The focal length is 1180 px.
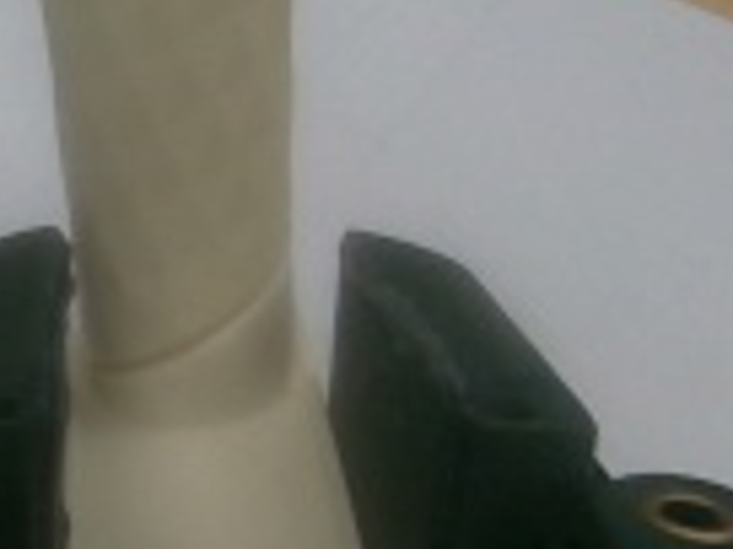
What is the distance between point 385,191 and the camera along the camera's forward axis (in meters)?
0.311

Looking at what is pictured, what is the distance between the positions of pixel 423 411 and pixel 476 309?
13 millimetres

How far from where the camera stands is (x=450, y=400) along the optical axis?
0.082 meters

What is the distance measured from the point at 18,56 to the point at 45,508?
0.837ft

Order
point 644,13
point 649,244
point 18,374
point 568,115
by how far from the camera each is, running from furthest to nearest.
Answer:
point 644,13
point 568,115
point 649,244
point 18,374

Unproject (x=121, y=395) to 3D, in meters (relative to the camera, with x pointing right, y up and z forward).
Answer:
(-0.021, -0.011, 0.100)

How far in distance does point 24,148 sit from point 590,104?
17.2 centimetres

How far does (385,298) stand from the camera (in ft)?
0.313

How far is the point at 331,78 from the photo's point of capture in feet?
1.124

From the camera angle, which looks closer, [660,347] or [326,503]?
[326,503]

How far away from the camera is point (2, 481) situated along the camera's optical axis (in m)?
0.074

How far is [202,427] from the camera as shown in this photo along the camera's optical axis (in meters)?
0.100

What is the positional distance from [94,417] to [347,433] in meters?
0.022

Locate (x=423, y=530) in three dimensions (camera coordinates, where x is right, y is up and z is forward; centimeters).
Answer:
(0.4, -1.8, 8.4)

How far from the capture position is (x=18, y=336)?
0.085m

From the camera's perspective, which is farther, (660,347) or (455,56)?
(455,56)

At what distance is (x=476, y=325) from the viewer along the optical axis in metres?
0.092
